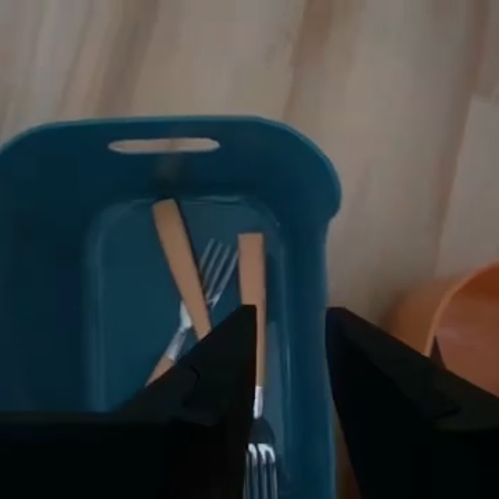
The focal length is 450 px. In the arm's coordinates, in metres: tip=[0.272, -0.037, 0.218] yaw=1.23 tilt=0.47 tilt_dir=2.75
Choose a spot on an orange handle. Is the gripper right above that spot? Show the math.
Orange handle: at (252, 291)
Going straight down, the gripper lands at: (265, 317)
Offset right in the picture ≈ -0.010 m
Offset up in the picture ≈ 0.018 m
Picture right, in the arm's axes = (cos(yaw), sin(yaw)) = (cos(1.23), sin(1.23)) = (0.334, 0.942)
Picture up, in the arm's axes = (-sin(yaw), cos(yaw)) = (-0.942, 0.334)
Move = offset right * picture right + offset up * picture up = -0.010 * (0.334, 0.942) + 0.018 * (-0.942, 0.334) = (-0.020, -0.003) m
Target = tip + move = (0.272, -0.037) + (-0.020, -0.003) = (0.252, -0.040) m
Length of the move = sqrt((-0.020)^2 + (-0.003)^2) = 0.02022 m
Lined up (within 0.02 m)? 0.02022 >= 0.02, so no
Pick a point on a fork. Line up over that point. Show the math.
Fork: at (216, 264)
Going straight down, the gripper lands at: (265, 317)
Offset right in the picture ≈ -0.036 m
Offset up in the picture ≈ 0.039 m
Picture right, in the arm's axes = (cos(yaw), sin(yaw)) = (cos(1.23), sin(1.23)) = (0.334, 0.942)
Picture up, in the arm's axes = (-sin(yaw), cos(yaw)) = (-0.942, 0.334)
Move = offset right * picture right + offset up * picture up = -0.036 * (0.334, 0.942) + 0.039 * (-0.942, 0.334) = (-0.049, -0.021) m
Target = tip + move = (0.272, -0.037) + (-0.049, -0.021) = (0.223, -0.058) m
Length of the move = sqrt((-0.049)^2 + (-0.021)^2) = 0.053 m
Lined up before the move (within 0.02 m)? 0.053 >= 0.02, so no
